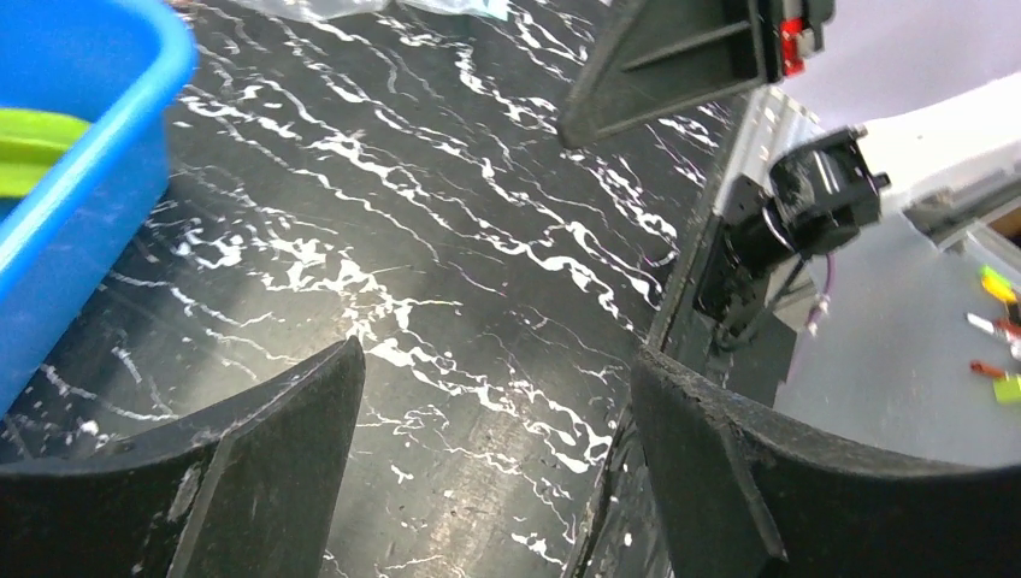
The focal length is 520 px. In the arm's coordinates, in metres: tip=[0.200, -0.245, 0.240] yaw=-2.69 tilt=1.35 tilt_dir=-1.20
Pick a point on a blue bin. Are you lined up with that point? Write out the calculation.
Blue bin: at (96, 54)
Where the gripper would land, going straight down: (375, 468)
Offset right in the image ~ -0.199 m
Offset up in the image ~ 0.209 m
Image right, in the arm's axes = (cos(yaw), sin(yaw)) = (cos(-2.69), sin(-2.69)) = (-0.900, -0.436)
Image up, in the arm's axes = (-sin(yaw), cos(yaw)) = (0.436, -0.900)
Move = offset right * image right + offset up * image up = -0.199 * (-0.900, -0.436) + 0.209 * (0.436, -0.900) = (0.270, -0.101) m
Goal = tip + move = (0.200, -0.245) + (0.270, -0.101) = (0.470, -0.346) m
Length of the move = sqrt(0.270**2 + (-0.101)**2) = 0.288 m
Lined up (within 0.02 m)? 0.288 >= 0.02, so no
